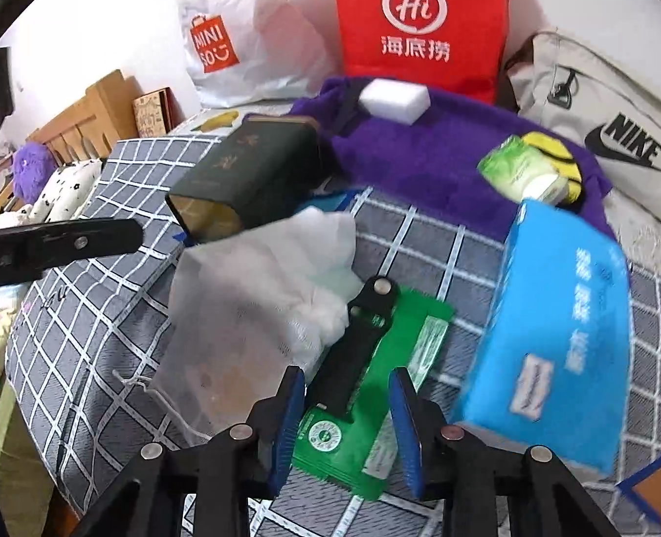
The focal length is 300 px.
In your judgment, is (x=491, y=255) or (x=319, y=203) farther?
(x=319, y=203)

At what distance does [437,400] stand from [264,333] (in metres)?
0.104

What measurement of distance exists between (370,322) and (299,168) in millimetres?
135

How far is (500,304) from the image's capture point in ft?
0.407

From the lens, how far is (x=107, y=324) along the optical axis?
0.654ft

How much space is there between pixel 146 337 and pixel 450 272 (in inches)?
8.99

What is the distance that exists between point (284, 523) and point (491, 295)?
19.4 centimetres

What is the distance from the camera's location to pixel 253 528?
0.114 meters

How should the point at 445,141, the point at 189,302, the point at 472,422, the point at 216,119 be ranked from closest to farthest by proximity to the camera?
the point at 472,422 < the point at 189,302 < the point at 445,141 < the point at 216,119

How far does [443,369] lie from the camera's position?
0.523 feet

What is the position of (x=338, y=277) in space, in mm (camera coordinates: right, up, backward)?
(5, -6, -188)

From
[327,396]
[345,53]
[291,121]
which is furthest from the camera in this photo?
[345,53]

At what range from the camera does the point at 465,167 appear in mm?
267

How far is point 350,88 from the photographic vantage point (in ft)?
1.143

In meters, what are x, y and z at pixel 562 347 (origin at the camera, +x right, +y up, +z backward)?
(0.102, -0.032, -0.100)

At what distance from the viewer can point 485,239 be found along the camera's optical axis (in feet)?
0.703

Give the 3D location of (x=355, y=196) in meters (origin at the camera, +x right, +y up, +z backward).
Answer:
(0.021, 0.062, -0.252)

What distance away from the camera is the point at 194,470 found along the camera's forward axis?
0.061 m

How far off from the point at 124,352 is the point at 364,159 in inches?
9.63

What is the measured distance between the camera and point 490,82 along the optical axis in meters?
0.303

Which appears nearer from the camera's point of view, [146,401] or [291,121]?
[146,401]

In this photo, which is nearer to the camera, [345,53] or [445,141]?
[445,141]

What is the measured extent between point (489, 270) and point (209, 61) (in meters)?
0.467
